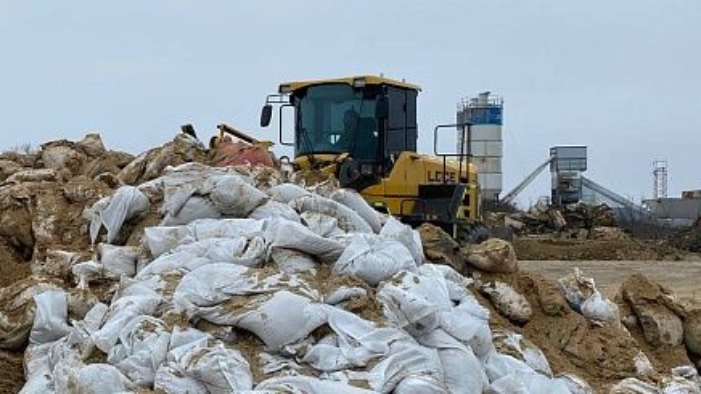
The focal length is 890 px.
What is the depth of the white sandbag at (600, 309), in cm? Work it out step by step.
Endpoints: (580, 307), (618, 307)
True span ≈ 27.7 cm
Span in the image = 618 − 580 = 38 px
Depth = focal length × true span / span in the image = 890 × 27.7 / 38 = 648.8 cm
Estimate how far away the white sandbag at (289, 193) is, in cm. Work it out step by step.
Endpoints: (268, 191), (310, 195)
True span ≈ 29.2 cm
Span in the image = √((310 − 268)² + (195 − 191)²) = 42 px
Depth = focal length × true span / span in the image = 890 × 29.2 / 42 = 618.8 cm
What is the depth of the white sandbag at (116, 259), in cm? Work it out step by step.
Endpoints: (98, 256), (141, 256)
True span ≈ 28.0 cm
Span in the image = 141 − 98 = 43 px
Depth = focal length × true span / span in the image = 890 × 28.0 / 43 = 579.5 cm
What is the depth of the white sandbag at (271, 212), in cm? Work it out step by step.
Endpoints: (247, 217), (301, 221)
True span ≈ 35.3 cm
Span in the image = √((301 − 247)² + (221 − 217)²) = 54 px
Depth = focal length × true span / span in the image = 890 × 35.3 / 54 = 581.8 cm
